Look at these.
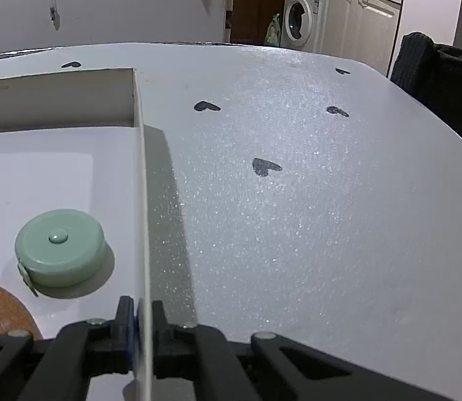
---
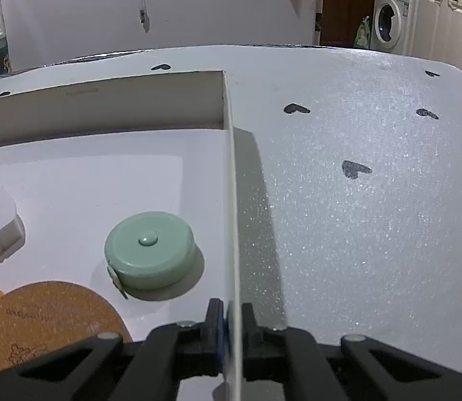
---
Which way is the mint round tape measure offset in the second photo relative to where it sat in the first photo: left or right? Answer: Right
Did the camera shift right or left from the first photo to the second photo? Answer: Left
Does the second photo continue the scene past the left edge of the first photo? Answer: Yes
